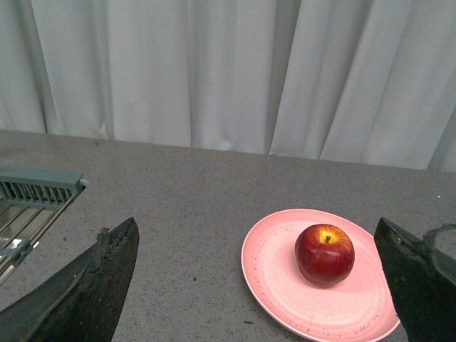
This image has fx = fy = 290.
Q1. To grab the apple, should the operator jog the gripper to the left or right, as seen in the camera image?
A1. Right

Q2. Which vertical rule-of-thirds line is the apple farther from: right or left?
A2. Left

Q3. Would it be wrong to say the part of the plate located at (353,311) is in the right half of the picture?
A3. No

